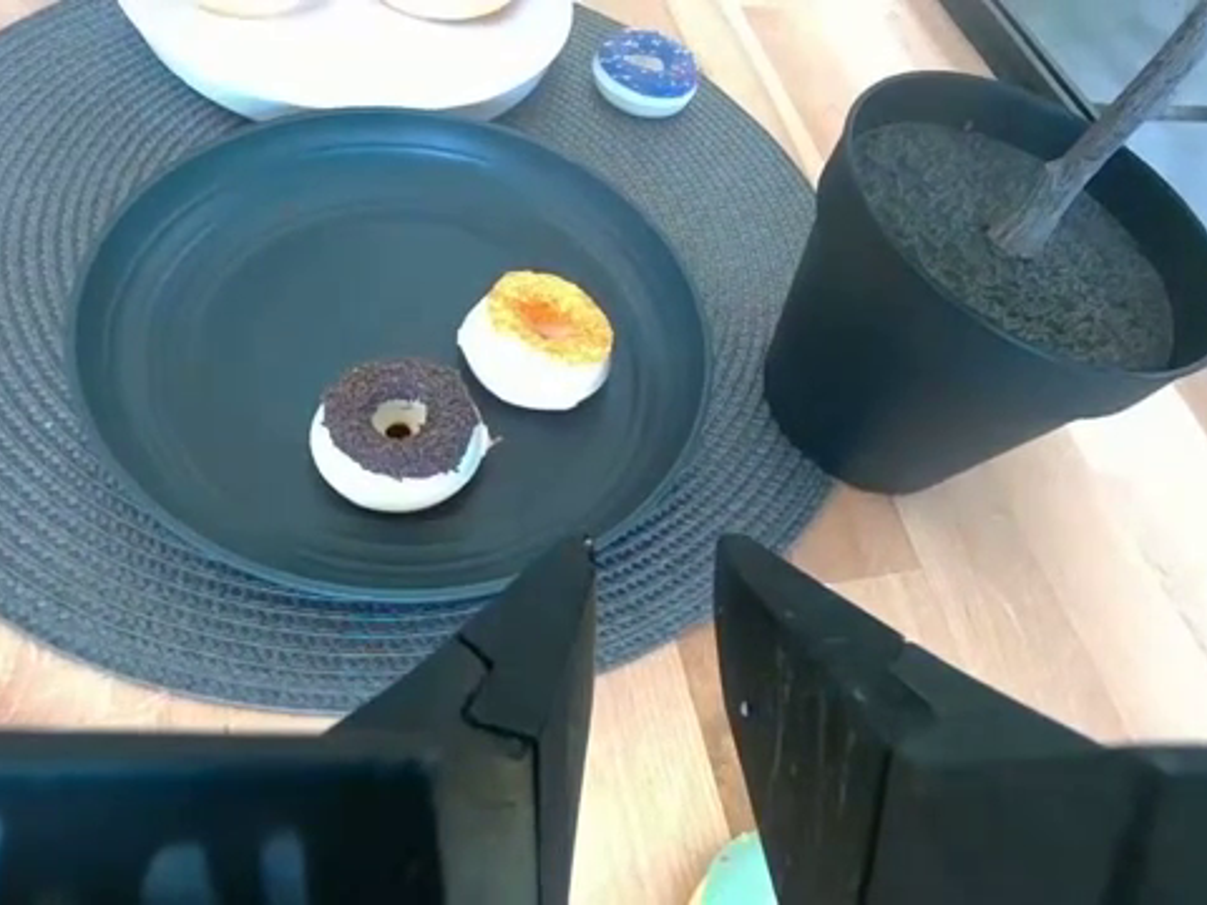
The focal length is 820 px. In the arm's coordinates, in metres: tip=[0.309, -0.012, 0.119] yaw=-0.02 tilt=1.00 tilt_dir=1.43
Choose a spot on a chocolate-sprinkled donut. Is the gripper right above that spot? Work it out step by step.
Chocolate-sprinkled donut: at (416, 448)
Where the gripper would land: (533, 815)
Offset right in the picture ≈ -0.041 m
Offset up in the picture ≈ 0.091 m
Picture right, in the arm's axes = (cos(yaw), sin(yaw)) = (cos(-0.02), sin(-0.02)) = (1.000, -0.020)
Picture up, in the arm's axes = (-sin(yaw), cos(yaw)) = (0.020, 1.000)
Move = offset right · picture right + offset up · picture up = -0.041 · (1.000, -0.020) + 0.091 · (0.020, 1.000) = (-0.039, 0.092) m
Goal = tip + move = (0.309, -0.012) + (-0.039, 0.092) = (0.270, 0.080) m
Distance to move = √((-0.039)² + 0.092²) = 0.100 m
Lined up (within 0.02 m)? 0.100 ≥ 0.02, so no
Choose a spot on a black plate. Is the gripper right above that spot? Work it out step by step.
Black plate: at (305, 255)
Where the gripper would land: (533, 815)
Offset right in the picture ≈ -0.090 m
Offset up in the picture ≈ 0.176 m
Picture right, in the arm's axes = (cos(yaw), sin(yaw)) = (cos(-0.02), sin(-0.02)) = (1.000, -0.020)
Picture up, in the arm's axes = (-sin(yaw), cos(yaw)) = (0.020, 1.000)
Move = offset right · picture right + offset up · picture up = -0.090 · (1.000, -0.020) + 0.176 · (0.020, 1.000) = (-0.086, 0.178) m
Goal = tip + move = (0.309, -0.012) + (-0.086, 0.178) = (0.223, 0.166) m
Distance to move = √((-0.086)² + 0.178²) = 0.198 m
Lined up (within 0.02 m)? 0.198 ≥ 0.02, so no
